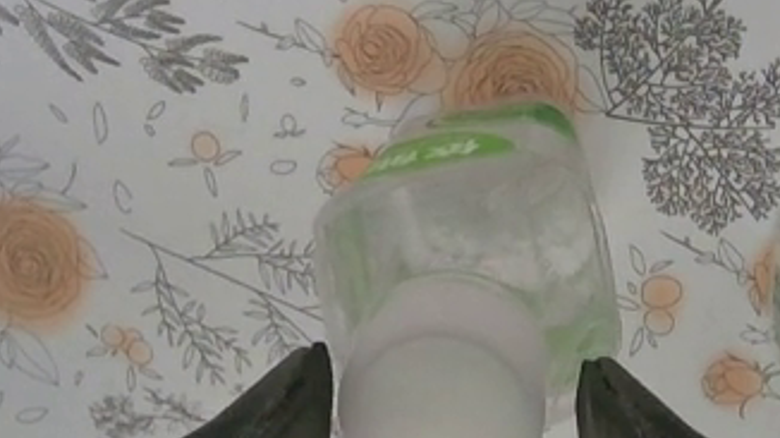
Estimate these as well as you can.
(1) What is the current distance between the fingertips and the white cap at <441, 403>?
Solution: About 0.4 inches.
